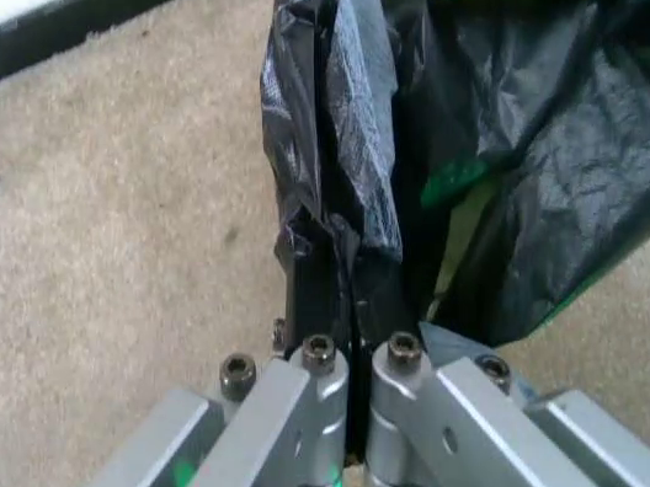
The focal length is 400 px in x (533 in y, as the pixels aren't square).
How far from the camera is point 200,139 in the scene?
469 mm

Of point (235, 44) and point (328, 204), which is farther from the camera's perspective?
point (235, 44)

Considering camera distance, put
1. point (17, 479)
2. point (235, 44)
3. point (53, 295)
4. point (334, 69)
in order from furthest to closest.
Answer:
point (235, 44)
point (53, 295)
point (17, 479)
point (334, 69)

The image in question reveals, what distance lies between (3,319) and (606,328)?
598 millimetres

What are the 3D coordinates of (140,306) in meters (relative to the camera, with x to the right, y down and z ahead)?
(-0.187, 0.048, 0.395)

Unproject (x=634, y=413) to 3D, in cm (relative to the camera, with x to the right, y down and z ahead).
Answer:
(27.0, 11.2, 36.3)

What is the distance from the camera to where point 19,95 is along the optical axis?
49.4 centimetres

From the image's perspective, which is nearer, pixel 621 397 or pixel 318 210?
pixel 318 210

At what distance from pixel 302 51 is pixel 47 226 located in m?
0.429

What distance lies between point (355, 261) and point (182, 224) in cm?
35.0

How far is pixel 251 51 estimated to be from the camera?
526mm

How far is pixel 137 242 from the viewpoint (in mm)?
420

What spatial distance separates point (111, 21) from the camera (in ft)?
1.727

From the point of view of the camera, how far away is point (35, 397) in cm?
36.3

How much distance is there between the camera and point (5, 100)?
0.492 meters

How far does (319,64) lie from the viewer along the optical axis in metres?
0.128

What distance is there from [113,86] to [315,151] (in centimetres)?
48.0

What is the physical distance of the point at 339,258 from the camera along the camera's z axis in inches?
4.78

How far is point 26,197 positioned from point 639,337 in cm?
65.3

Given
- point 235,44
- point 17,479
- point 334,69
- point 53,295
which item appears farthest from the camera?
point 235,44

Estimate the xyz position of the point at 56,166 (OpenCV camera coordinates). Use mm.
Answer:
(-323, -70, 458)

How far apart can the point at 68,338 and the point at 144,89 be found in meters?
0.251

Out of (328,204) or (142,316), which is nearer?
(328,204)
